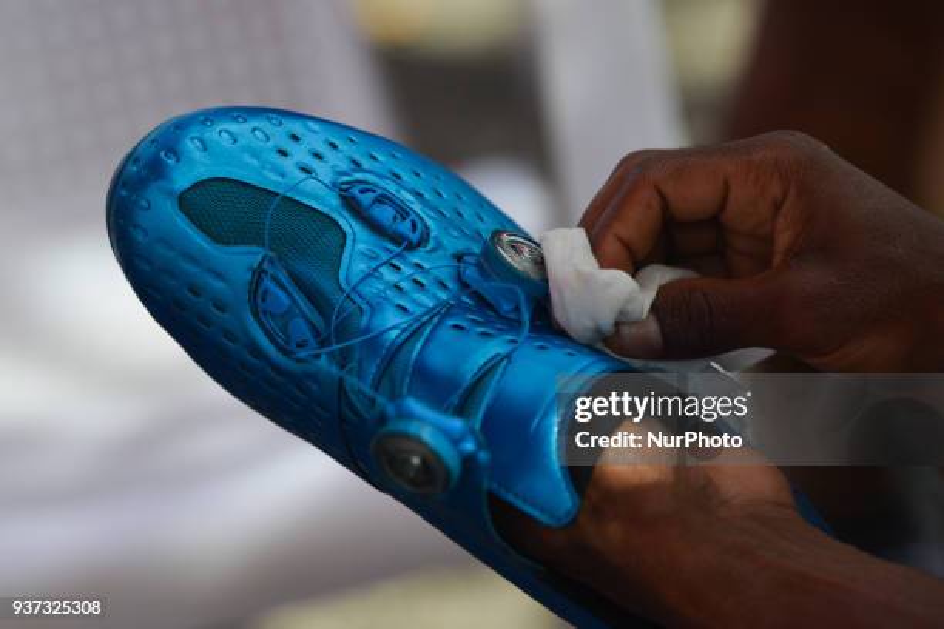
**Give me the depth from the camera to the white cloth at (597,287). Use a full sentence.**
From the lens, the white cloth at (597,287) is about 580 mm away.

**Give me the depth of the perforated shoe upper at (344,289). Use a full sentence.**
From the lens, the perforated shoe upper at (344,289) is about 601 mm away.

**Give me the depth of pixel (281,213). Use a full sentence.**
From the lens, pixel (281,213) is about 610 mm away.

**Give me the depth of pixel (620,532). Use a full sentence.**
From the lens, pixel (620,532) is about 546 mm away.

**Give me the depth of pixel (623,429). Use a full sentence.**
From the lens, pixel (623,429) is about 566 mm away.

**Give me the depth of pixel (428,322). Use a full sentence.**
From the lens, pixel (428,322) is about 594 mm away.

